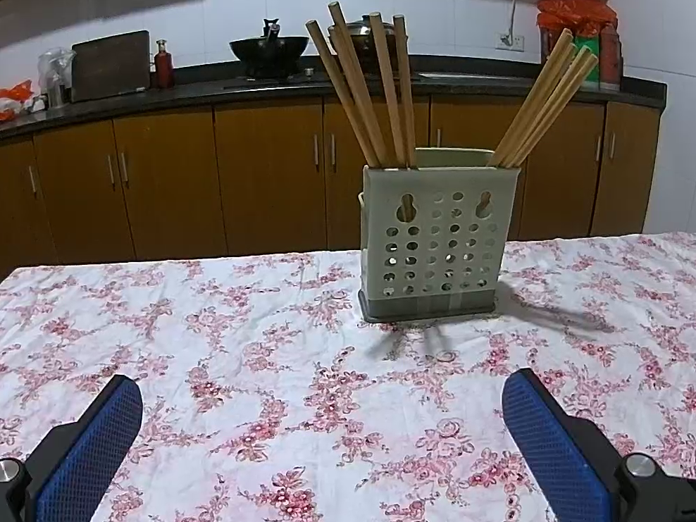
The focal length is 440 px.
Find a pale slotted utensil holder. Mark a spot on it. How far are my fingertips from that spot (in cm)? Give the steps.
Where the fingertips would meet: pixel (322, 364), depth ≈ 13.1 cm
Pale slotted utensil holder: pixel (435, 224), depth ≈ 35.6 cm
Forward = object depth - fingertip depth = 35.6 - 13.1 = 22.5 cm
Right of the fingertips ≈ 9.5 cm
Down from the fingertips ≈ -5.7 cm
Distance = sqrt(forward^2 + right^2 + down^2) = sqrt(22.5^2 + 9.5^2 + (-5.7)^2) = 25.1 cm
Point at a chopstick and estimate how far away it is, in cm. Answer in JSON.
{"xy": [561, 56], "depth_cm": 27.3}
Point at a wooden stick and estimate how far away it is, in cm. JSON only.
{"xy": [314, 27], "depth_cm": 25.7}
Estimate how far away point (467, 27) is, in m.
1.852
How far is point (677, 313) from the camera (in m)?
0.364
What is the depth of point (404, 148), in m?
0.321
